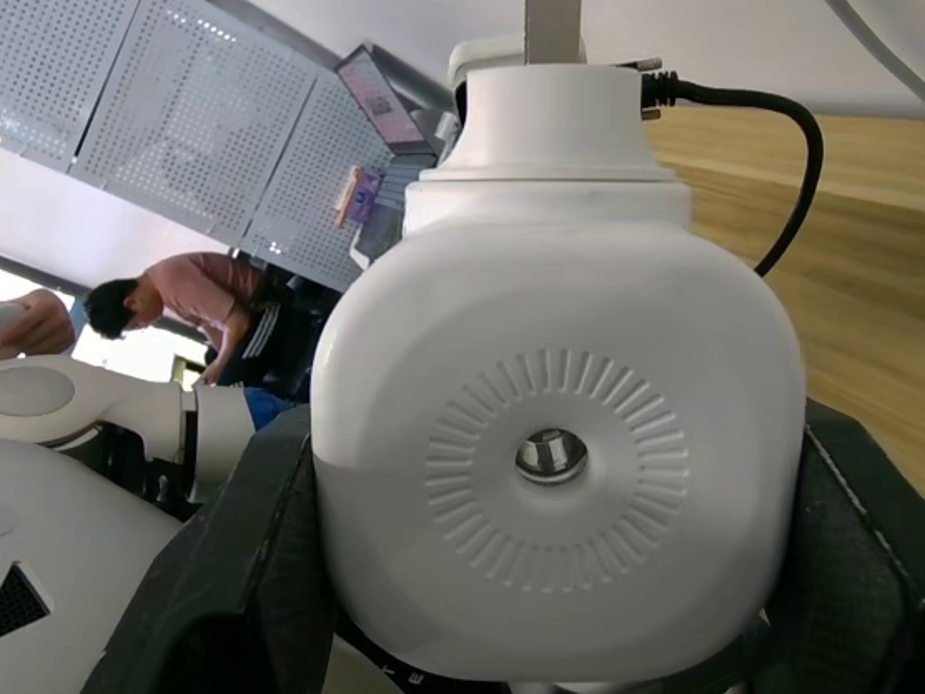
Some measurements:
**Question:** Give the depth of the smooth white plastic heater at (558, 386) relative to the camera.
**Answer:** 7.2 cm

**Question:** Would a ruler show the smooth white plastic heater at (558, 386) as wider than 3 cm?
**Answer:** Yes

